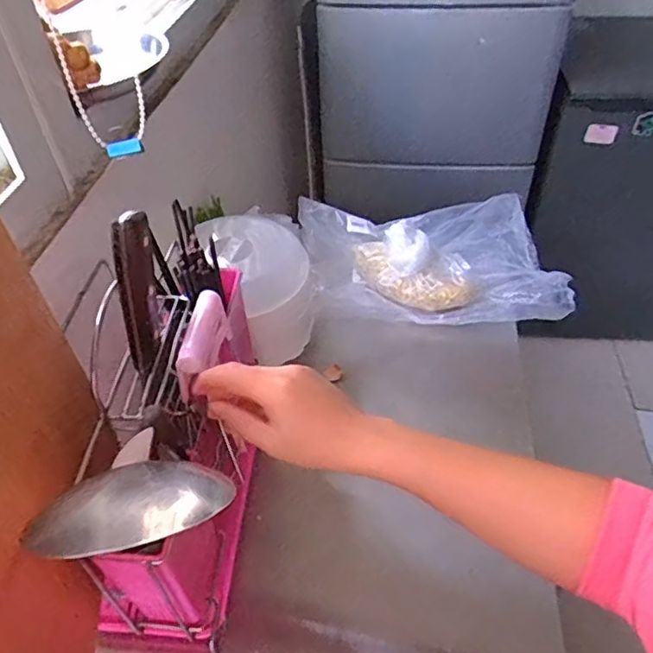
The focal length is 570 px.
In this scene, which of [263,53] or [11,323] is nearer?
[11,323]

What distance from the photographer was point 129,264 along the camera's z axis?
0.418 m

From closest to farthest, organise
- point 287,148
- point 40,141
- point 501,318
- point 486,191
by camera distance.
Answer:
point 40,141 < point 501,318 < point 287,148 < point 486,191

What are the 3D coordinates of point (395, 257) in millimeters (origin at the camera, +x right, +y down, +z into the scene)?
(103, -103, 854)

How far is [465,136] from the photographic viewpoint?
5.052 feet

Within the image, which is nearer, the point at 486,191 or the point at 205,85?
the point at 205,85

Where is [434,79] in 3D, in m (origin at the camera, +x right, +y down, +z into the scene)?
(0.277, -0.637, 1.463)

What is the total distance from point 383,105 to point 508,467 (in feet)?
4.641

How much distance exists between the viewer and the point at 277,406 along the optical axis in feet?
1.295

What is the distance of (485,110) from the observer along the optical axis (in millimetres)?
1438

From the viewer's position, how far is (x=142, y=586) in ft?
1.622

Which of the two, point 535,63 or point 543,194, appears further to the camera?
point 543,194

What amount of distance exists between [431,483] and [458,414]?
38.5 centimetres

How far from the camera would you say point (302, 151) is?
1.408 m

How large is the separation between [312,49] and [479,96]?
437mm

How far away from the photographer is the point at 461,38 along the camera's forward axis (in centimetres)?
132.5

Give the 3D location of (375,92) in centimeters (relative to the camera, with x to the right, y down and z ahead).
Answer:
(13.6, -65.0, 158.1)

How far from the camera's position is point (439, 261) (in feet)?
2.780

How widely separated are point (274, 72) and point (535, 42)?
0.572 meters

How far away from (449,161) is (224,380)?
54.63 inches

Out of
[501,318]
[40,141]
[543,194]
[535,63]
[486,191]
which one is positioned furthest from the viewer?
[543,194]

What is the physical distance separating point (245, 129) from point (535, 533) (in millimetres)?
1238

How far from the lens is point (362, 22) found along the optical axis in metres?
1.458
